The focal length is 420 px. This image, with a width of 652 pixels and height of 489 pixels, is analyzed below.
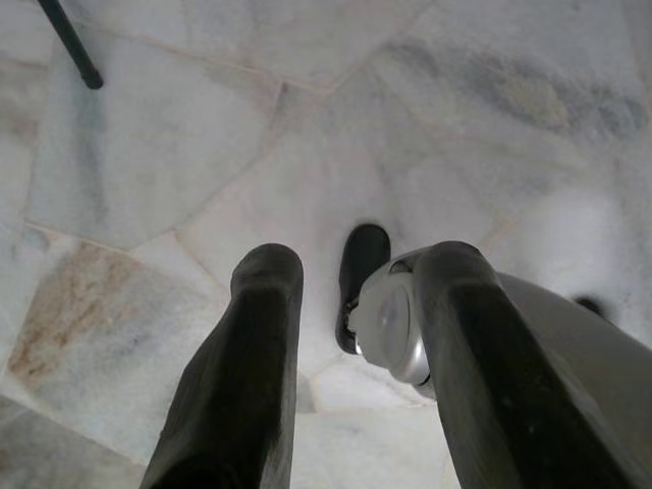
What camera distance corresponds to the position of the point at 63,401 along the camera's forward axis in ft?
2.139

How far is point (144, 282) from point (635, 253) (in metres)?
0.725

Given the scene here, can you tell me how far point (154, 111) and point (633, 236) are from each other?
2.349 feet

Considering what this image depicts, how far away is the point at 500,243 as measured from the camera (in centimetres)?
60.1

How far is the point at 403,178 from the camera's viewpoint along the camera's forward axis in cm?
59.9

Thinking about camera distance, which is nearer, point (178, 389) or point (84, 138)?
point (178, 389)

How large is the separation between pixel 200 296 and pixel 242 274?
0.574 m

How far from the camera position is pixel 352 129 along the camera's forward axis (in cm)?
59.6

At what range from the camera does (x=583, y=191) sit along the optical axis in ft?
1.944

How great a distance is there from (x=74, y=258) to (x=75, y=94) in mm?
241

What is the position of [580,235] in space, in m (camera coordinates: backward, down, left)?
(-0.597, -0.013, -0.365)

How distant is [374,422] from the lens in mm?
637

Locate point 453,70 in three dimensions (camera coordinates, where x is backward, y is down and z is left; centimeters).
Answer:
(-58.5, -24.6, -17.9)

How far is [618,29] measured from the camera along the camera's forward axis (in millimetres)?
577

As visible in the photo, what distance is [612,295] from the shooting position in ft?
1.985

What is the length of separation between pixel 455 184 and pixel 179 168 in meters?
0.401

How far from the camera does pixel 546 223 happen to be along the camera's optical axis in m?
0.596

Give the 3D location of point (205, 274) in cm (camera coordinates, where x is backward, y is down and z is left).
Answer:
(-62.3, 4.5, 18.3)

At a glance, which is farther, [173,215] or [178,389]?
[173,215]

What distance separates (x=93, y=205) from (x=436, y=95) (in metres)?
0.528

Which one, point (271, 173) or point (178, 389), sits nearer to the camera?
point (178, 389)
